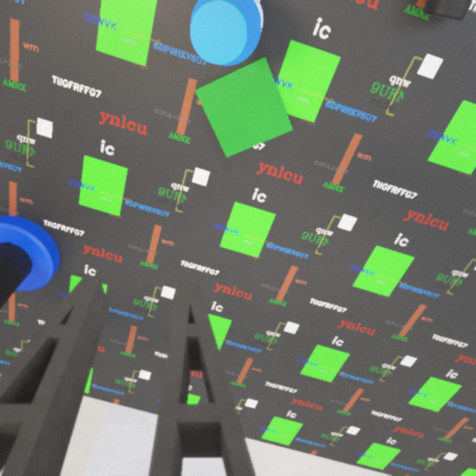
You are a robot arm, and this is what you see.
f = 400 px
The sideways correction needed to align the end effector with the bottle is 2 cm to the right.
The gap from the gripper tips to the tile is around 28 cm.
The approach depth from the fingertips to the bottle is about 16 cm.
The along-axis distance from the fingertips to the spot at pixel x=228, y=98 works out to 28 cm.
